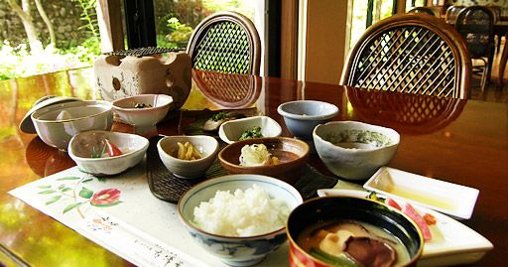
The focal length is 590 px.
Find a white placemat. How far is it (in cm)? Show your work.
Location: (122, 216)
Opposite edges: (15, 189), (287, 264)
Apparent size = √((287 − 15)² + (264 − 189)²) = 282 px
Physical size ≈ 31.4 cm
Depth = focal length × physical size / apparent size = 590 × 31.4 / 282 = 65.7 cm
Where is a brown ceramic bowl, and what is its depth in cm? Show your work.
Location: (277, 149)
Opposite edges: (218, 158), (308, 158)
Apparent size = 308 − 218 = 90 px
Physical size ≈ 10.8 cm
Depth = focal length × physical size / apparent size = 590 × 10.8 / 90 = 70.8 cm
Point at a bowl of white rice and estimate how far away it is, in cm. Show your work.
Location: (239, 215)
Opposite edges: (181, 219), (302, 201)
Apparent size = √((302 − 181)² + (219 − 201)²) = 122 px
Physical size ≈ 11.7 cm
Depth = focal length × physical size / apparent size = 590 × 11.7 / 122 = 56.6 cm
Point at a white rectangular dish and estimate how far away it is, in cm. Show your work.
Location: (443, 232)
Opposite edges: (317, 191), (482, 256)
Apparent size = √((482 − 317)² + (256 − 191)²) = 177 px
Physical size ≈ 16.7 cm
Depth = focal length × physical size / apparent size = 590 × 16.7 / 177 = 55.7 cm
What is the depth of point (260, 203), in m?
0.566
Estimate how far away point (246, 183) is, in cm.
62.9
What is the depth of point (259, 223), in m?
0.553
